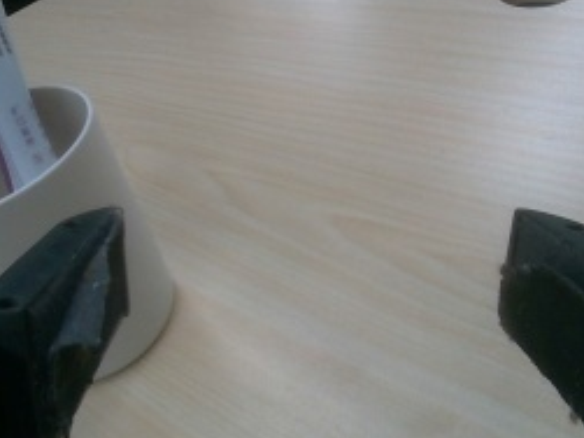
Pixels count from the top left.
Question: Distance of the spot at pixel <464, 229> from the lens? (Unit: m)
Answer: ~0.229 meters

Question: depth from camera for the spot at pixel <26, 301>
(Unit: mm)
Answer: ~64 millimeters

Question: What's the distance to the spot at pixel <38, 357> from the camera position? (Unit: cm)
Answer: ~6.4 centimeters

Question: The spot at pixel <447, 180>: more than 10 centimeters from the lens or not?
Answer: yes

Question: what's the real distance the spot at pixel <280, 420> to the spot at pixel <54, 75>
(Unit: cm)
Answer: ~37.3 centimeters

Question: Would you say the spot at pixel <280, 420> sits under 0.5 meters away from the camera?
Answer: yes

